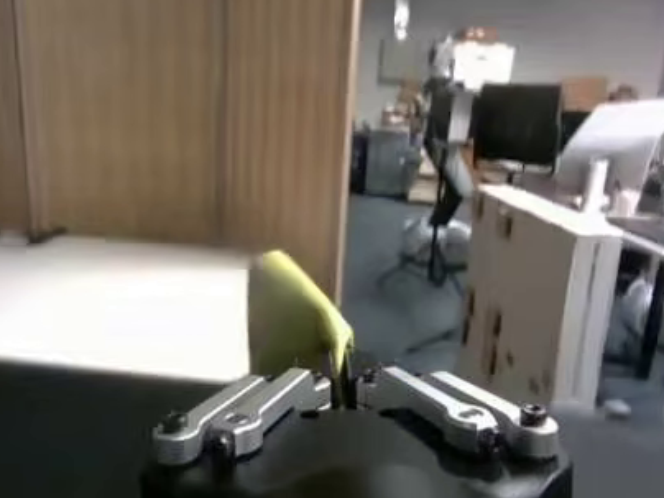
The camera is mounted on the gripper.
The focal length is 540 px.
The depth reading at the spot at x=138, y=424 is 47.1 cm.
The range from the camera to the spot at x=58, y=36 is 97.8 cm.
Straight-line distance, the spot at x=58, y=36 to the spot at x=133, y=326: 65.9 cm.
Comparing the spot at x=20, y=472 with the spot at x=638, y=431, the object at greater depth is the spot at x=638, y=431.
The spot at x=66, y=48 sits 98.3 cm from the camera.
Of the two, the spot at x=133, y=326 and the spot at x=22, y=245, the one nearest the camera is the spot at x=133, y=326.
